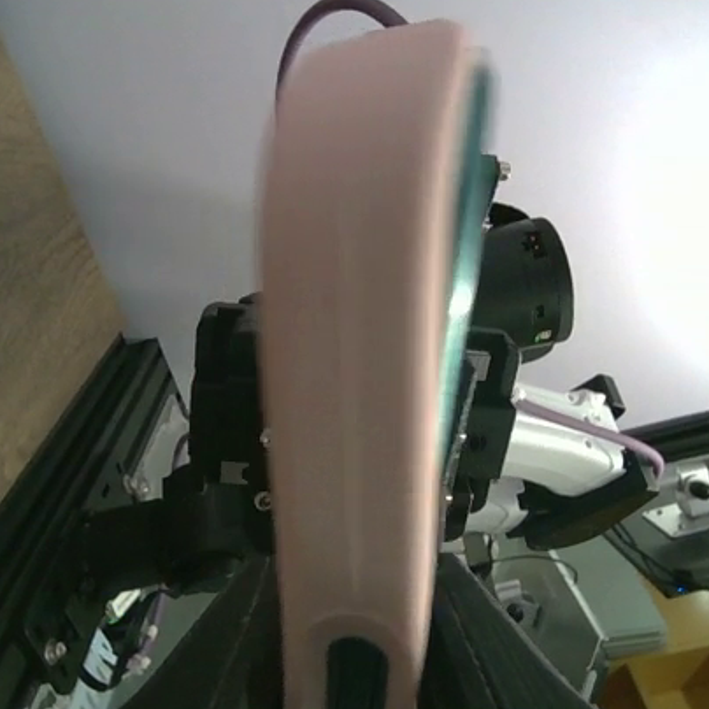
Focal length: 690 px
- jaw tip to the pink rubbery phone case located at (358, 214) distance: 6.4 centimetres.
